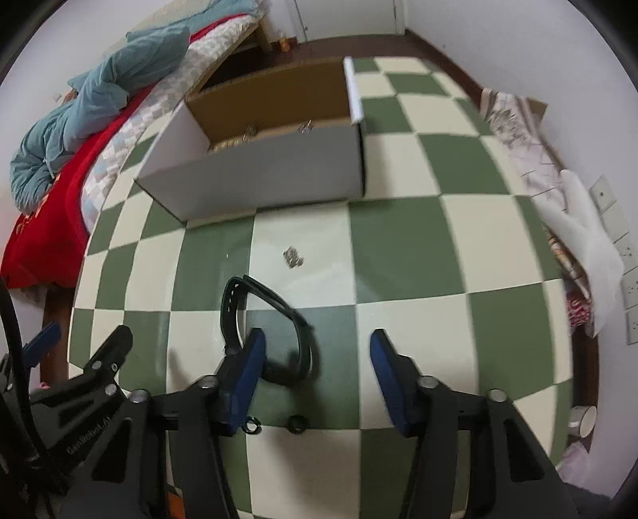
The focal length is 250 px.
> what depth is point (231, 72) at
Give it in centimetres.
137.2 centimetres
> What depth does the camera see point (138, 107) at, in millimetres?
407 millimetres
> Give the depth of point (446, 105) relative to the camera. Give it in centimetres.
21.4 centimetres
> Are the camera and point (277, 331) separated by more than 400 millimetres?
no
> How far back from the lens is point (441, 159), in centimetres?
18.6 centimetres
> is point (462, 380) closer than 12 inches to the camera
yes
